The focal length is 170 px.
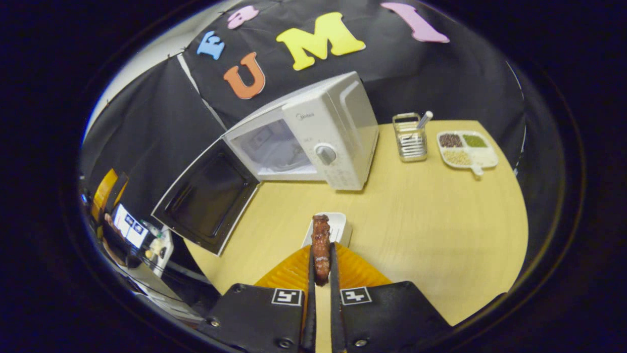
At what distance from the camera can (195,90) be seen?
738 millimetres

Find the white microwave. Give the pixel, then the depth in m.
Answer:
(319, 135), 0.275 m

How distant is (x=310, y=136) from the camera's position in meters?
0.285

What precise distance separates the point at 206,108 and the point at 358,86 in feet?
3.414

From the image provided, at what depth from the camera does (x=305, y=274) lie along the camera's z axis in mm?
86

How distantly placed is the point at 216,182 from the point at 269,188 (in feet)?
0.604

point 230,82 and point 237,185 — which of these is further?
point 230,82

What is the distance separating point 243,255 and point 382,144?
0.547 m

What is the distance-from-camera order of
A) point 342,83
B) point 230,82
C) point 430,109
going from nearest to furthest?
point 342,83 → point 430,109 → point 230,82

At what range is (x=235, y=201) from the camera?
0.483 metres

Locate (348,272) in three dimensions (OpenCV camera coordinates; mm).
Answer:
(23, 71, 86)

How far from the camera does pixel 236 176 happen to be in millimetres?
508

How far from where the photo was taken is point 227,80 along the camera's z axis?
0.668 metres

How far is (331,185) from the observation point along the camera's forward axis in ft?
1.190

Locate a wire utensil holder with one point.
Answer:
(411, 137)

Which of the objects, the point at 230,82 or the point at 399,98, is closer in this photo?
the point at 399,98

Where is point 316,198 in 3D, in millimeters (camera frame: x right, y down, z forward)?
(6, 64, 406)

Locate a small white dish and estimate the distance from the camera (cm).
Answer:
(336, 227), 28.3 cm

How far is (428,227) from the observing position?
0.218m

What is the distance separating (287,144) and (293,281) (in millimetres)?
613
